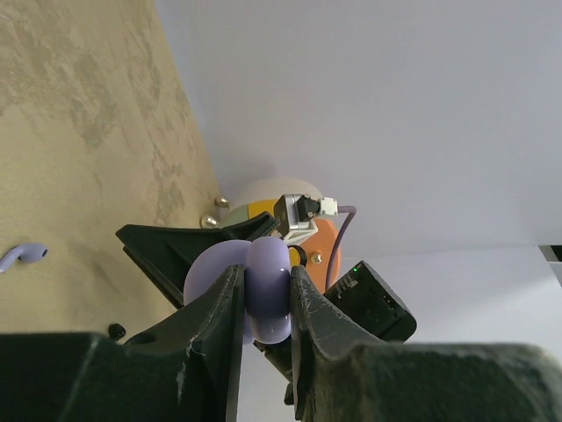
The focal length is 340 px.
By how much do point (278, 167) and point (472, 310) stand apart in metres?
0.701

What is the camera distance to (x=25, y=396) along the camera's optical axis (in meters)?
0.030

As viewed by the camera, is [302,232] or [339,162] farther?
[339,162]

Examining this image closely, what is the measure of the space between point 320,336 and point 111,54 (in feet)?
1.325

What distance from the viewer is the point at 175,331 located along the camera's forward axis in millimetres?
77

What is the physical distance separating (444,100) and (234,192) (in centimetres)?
49.5

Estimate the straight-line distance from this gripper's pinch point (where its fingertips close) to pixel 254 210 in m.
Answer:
0.460

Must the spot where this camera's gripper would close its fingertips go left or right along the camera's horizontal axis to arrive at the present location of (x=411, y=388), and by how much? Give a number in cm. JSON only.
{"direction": "right", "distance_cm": 2.0}

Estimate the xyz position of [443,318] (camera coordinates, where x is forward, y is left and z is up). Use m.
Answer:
(0.965, -0.451, -0.297)

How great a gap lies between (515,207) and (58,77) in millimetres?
1025

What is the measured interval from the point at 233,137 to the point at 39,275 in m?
0.506

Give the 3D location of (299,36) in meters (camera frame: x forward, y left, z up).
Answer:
(0.553, -0.022, 0.289)

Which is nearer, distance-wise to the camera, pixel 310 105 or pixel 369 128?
pixel 310 105

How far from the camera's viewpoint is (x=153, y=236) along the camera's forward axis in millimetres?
269

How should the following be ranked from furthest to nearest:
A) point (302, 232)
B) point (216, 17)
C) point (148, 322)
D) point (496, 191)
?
point (496, 191) → point (216, 17) → point (148, 322) → point (302, 232)

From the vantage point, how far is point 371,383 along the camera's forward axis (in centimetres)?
3.3

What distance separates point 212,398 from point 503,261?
3.915ft

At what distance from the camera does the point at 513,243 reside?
1.054m

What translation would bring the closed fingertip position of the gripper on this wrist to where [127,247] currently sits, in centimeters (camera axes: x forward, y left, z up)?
(11.3, 11.3, -0.1)

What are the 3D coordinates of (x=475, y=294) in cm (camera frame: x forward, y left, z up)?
(99.7, -55.9, -23.8)

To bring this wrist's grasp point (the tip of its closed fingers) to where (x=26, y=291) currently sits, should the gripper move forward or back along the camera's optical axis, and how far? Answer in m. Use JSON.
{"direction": "forward", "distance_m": 0.089}

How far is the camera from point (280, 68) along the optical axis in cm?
59.5

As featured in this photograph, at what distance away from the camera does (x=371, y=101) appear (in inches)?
25.48

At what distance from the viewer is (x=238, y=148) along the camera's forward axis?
73.0 centimetres

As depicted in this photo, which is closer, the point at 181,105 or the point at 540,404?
the point at 540,404

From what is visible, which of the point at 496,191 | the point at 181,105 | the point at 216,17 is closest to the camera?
the point at 216,17

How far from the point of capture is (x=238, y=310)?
120 millimetres
